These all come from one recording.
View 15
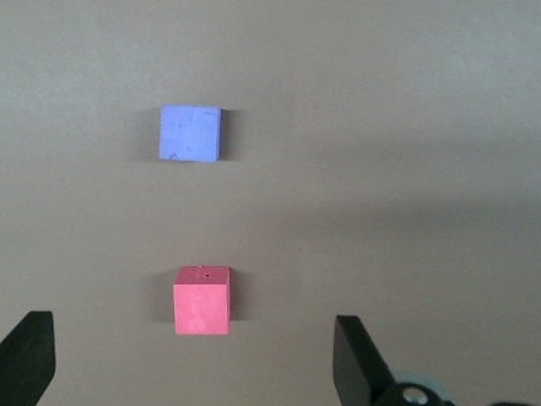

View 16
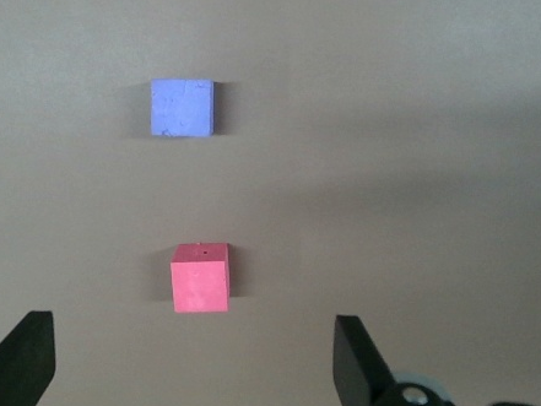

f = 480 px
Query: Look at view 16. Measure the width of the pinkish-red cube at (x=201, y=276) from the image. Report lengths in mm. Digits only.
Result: 65
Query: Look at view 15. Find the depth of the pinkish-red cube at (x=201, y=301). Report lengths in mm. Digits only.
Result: 528
